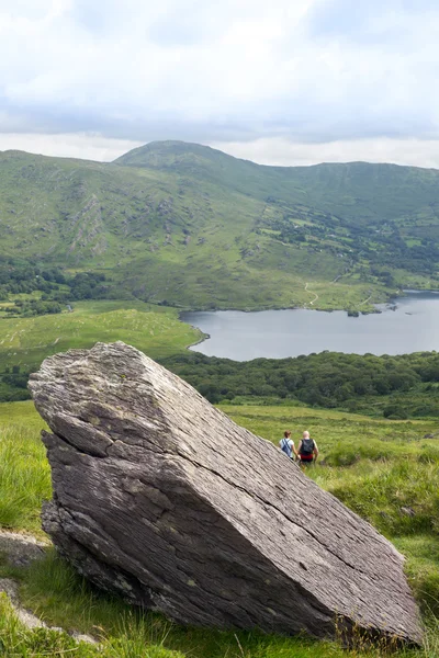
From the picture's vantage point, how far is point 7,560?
31.0ft

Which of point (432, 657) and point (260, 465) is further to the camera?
point (260, 465)

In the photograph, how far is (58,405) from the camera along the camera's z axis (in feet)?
33.3

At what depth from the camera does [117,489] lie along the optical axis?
9.22 m

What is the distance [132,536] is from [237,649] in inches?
99.4

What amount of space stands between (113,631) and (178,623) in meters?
1.29

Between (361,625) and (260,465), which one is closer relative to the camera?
(361,625)

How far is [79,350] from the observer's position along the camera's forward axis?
12086 millimetres

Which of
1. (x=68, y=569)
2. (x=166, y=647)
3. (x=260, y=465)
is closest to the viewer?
(x=166, y=647)

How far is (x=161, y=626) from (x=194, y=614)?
24.4 inches

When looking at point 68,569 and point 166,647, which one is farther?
point 68,569

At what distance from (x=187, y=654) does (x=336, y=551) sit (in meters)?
4.22

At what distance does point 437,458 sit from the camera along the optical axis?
19.9 meters

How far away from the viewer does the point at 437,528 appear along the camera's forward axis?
40.8 ft

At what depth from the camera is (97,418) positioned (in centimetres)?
995

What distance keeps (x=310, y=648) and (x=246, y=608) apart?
51.7 inches

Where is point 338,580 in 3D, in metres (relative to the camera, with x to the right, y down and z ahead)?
(2.35, 4.98, 10.27)

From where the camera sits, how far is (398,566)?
11602 millimetres

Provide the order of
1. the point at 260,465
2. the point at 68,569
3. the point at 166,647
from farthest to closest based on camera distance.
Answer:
the point at 260,465 → the point at 68,569 → the point at 166,647

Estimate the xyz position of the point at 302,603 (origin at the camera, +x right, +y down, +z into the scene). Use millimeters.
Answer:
(1492, 4951, 9359)

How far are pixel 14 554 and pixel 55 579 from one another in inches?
44.2

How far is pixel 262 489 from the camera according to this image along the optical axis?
10.7 metres

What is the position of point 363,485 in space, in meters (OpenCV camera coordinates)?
(4.17, 4.51, 15.00)
